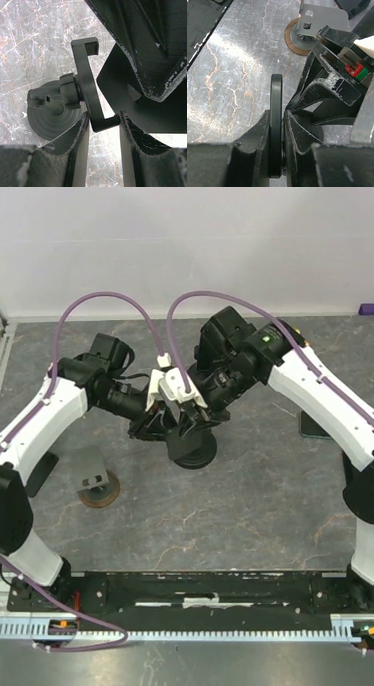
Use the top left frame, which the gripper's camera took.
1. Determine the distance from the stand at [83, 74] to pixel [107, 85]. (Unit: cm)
4.4 cm
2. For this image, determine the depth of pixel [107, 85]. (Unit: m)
0.170 m
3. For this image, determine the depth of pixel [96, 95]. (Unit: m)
0.130 m
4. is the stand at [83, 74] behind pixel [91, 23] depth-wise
No
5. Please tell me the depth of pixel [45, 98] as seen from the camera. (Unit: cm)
16.2 cm
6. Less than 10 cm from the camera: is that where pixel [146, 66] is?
Yes
